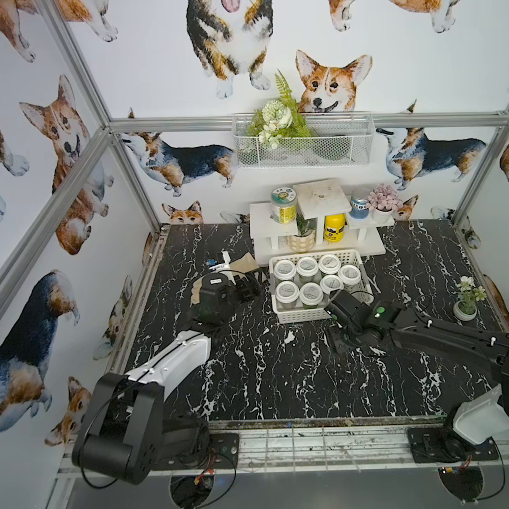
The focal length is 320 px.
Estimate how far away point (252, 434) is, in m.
0.784
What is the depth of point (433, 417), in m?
0.811
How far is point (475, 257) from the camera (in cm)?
118.9
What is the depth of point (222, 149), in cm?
103.3
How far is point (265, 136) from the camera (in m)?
0.819
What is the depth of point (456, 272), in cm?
109.8
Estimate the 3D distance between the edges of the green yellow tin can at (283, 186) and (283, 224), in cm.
11.6
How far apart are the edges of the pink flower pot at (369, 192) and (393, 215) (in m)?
0.099
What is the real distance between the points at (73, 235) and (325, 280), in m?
0.688
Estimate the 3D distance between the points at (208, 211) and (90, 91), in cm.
51.9
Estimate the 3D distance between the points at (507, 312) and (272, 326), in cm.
75.3
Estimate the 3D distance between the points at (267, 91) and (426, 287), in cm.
78.4
